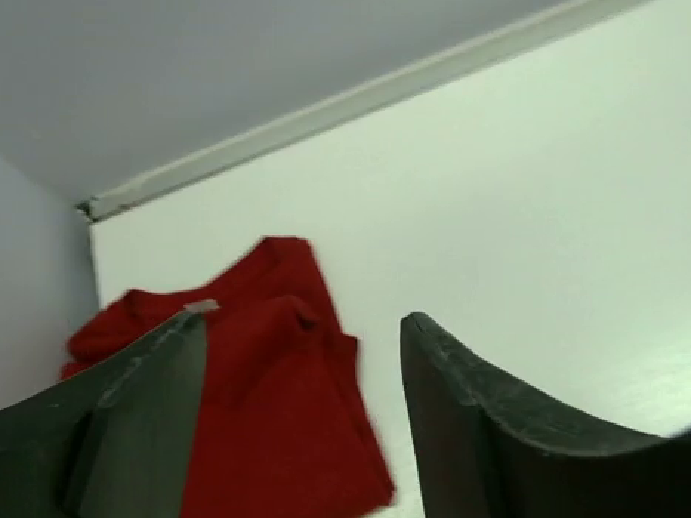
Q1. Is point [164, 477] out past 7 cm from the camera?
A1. Yes

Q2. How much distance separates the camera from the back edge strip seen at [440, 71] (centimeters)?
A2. The back edge strip seen at [440, 71] sits about 58.2 cm away.

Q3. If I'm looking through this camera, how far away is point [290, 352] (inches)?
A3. Somewhere near 18.0 in.

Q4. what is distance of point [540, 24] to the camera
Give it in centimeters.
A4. That's 58.1 cm.

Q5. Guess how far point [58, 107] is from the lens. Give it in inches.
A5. Around 20.0 in.

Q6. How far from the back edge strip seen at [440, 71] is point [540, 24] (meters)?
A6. Approximately 0.110 m.

